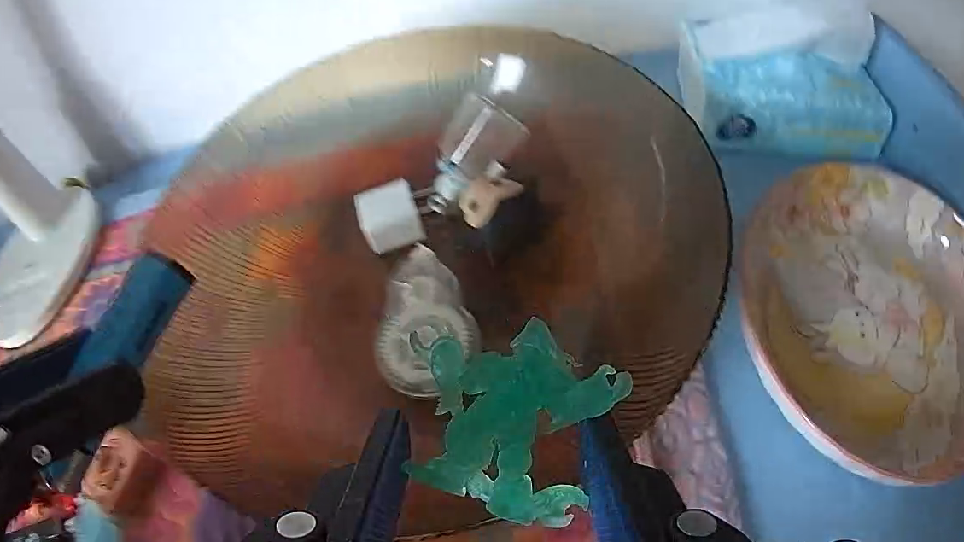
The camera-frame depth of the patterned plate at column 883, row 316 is 226 millimetres.
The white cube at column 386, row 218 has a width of 32 millimetres.
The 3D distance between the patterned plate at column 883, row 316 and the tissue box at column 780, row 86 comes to 147 millimetres.
